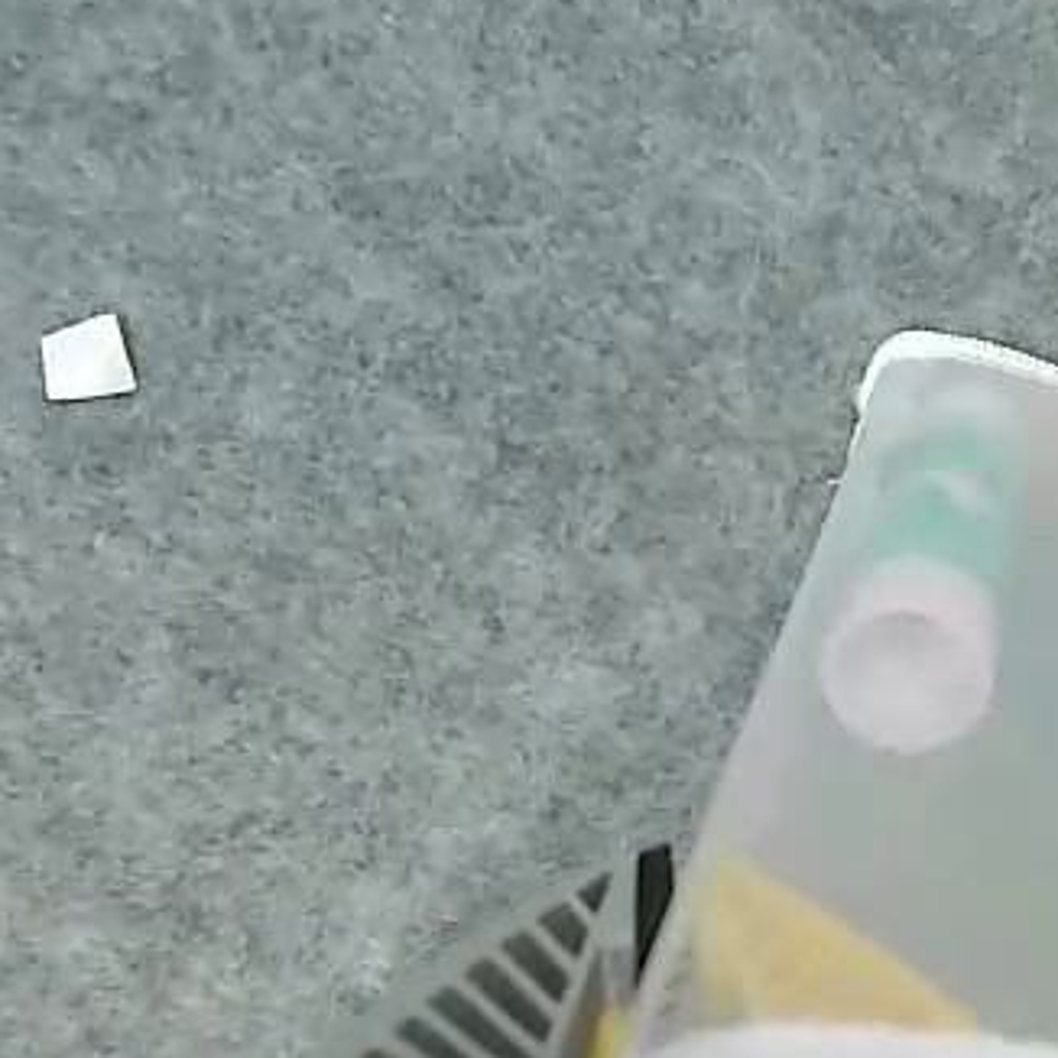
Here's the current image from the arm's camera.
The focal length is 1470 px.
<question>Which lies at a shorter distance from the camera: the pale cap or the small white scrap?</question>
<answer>the pale cap</answer>
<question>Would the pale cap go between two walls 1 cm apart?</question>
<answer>no</answer>
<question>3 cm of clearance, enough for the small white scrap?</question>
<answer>yes</answer>
